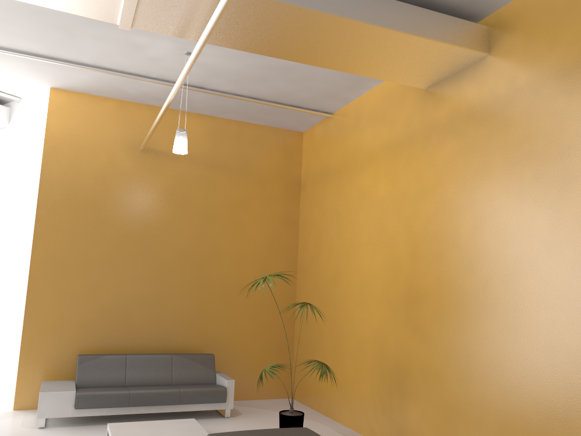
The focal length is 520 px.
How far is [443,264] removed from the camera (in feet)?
17.5

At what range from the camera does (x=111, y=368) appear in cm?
702

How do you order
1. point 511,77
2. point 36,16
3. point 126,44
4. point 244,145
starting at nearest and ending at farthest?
point 511,77 < point 36,16 < point 126,44 < point 244,145

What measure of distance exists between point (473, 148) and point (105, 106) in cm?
541

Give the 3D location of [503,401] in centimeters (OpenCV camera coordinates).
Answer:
(184, 158, 446)

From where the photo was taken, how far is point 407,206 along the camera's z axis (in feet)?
19.7

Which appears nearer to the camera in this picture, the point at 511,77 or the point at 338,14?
the point at 338,14

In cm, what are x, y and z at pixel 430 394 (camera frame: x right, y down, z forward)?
(145, 182, 533)

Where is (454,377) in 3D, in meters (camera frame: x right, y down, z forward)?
(1.60, 1.56, 5.03)

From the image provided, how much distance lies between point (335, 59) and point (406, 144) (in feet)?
4.94

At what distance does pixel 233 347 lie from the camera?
26.7 ft

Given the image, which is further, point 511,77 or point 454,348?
point 454,348

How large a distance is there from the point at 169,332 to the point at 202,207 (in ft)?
6.48

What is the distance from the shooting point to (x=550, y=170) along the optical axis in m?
4.23

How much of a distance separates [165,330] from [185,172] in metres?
2.45

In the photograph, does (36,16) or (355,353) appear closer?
(36,16)

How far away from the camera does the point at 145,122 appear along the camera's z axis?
8.00 m

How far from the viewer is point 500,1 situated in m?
4.82

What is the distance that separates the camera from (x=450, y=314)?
17.0 feet

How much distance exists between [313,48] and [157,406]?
4770 millimetres

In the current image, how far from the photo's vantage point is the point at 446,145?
5482mm

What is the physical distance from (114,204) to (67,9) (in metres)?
3.70

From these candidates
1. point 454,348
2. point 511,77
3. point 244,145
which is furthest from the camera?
point 244,145
